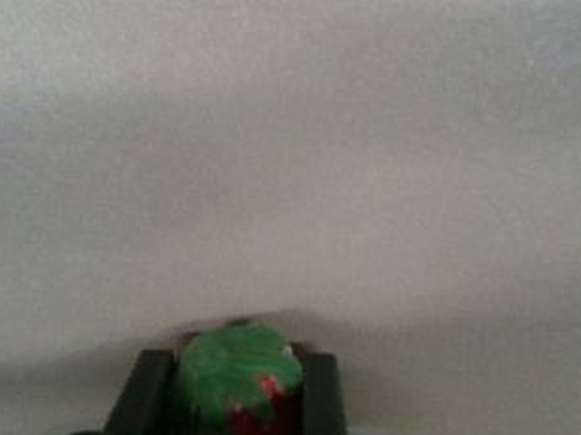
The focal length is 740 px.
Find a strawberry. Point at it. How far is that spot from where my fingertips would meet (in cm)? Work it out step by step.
Where the fingertips would meet: pixel (236, 423), depth ≈ 16.4 cm
Strawberry: pixel (235, 388), depth ≈ 14.1 cm
Ahead = object depth - fingertip depth = 14.1 - 16.4 = -2.3 cm
Right of the fingertips ≈ 0.1 cm
Down from the fingertips ≈ -1.6 cm
Total distance = sqrt(ahead^2 + right^2 + down^2) = sqrt((-2.3)^2 + 0.1^2 + (-1.6)^2) = 2.8 cm
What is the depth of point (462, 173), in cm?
15.6
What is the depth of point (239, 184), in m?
0.158
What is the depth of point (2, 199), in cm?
15.9
